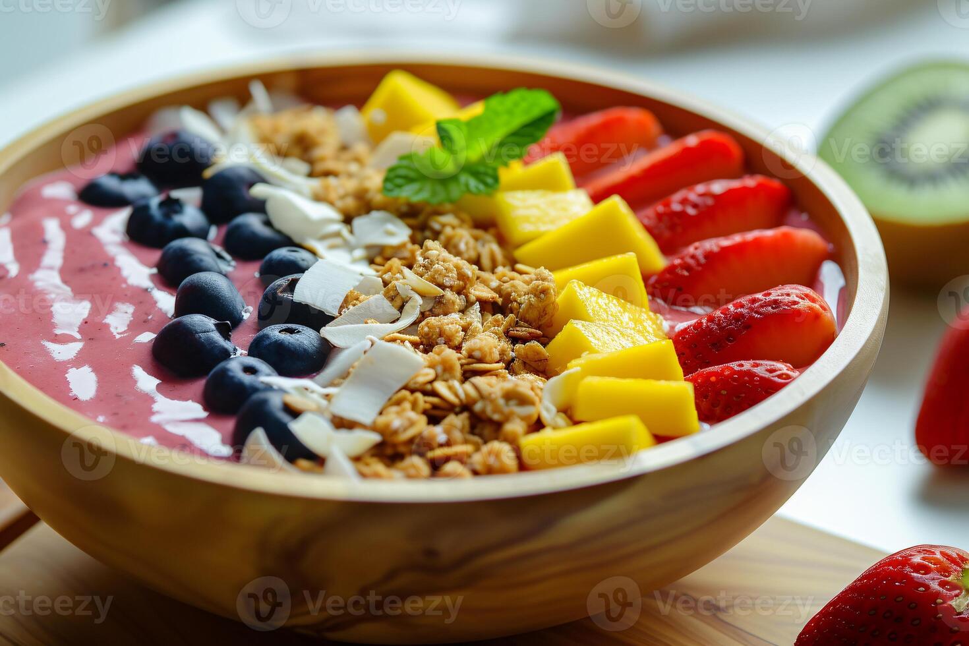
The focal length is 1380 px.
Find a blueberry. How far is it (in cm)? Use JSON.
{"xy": [193, 345], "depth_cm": 23.9}
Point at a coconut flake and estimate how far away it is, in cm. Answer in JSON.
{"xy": [371, 328], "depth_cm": 24.6}
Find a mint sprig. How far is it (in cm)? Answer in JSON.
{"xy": [473, 149], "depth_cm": 28.9}
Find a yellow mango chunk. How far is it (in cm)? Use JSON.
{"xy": [594, 240], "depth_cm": 27.4}
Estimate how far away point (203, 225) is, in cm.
28.5
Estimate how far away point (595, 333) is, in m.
0.245
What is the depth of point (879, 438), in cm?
30.3
